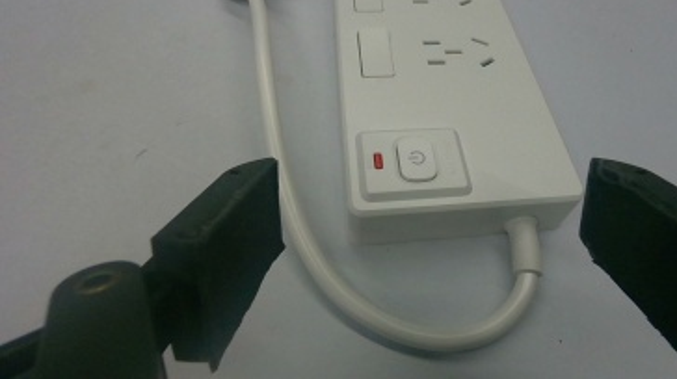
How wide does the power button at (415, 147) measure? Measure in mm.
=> 13 mm
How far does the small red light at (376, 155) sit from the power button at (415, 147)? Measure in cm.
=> 1.4 cm
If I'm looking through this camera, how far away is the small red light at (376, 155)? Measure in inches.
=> 5.7 in
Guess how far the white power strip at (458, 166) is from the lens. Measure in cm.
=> 14.5 cm
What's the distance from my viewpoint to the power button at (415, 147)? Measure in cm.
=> 14.7 cm
